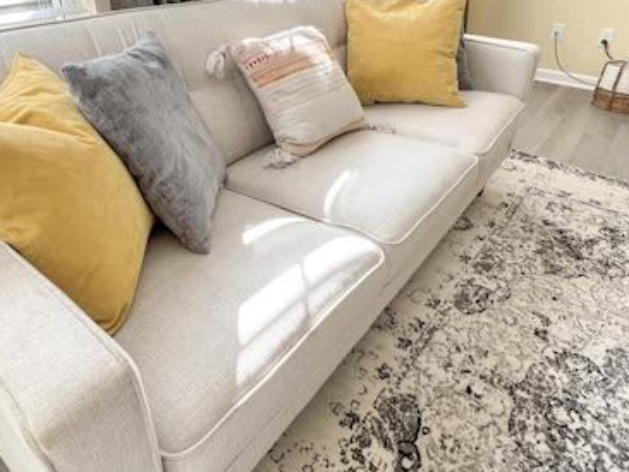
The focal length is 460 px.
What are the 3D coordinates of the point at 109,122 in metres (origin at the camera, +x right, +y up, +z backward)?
(-0.41, 0.23, -0.86)

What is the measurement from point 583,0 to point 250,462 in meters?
3.70

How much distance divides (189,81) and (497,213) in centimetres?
140

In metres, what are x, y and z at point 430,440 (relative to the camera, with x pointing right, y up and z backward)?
(0.26, -0.48, -1.18)

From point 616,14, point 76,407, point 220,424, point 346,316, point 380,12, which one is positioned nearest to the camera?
point 76,407

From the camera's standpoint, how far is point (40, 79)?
0.86 meters

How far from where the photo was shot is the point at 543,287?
1.67 m

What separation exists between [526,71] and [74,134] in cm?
179

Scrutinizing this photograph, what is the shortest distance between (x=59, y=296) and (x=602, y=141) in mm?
2960

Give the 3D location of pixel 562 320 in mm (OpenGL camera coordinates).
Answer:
(756, -247, -1549)

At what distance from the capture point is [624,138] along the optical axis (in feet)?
9.15

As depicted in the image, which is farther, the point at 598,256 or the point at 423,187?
the point at 598,256

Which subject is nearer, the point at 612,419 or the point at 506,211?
the point at 612,419

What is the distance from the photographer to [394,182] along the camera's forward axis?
130 centimetres

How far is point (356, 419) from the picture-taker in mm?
1209

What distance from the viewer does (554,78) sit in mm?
3561

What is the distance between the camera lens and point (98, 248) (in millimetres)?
754

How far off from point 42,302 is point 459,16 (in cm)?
177

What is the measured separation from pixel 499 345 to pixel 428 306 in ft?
0.73

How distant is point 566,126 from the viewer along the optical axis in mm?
2883

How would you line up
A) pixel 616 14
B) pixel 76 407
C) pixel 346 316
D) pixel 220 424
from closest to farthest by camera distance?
pixel 76 407 → pixel 220 424 → pixel 346 316 → pixel 616 14

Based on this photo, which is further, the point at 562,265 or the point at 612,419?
the point at 562,265

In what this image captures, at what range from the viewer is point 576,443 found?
1209 mm
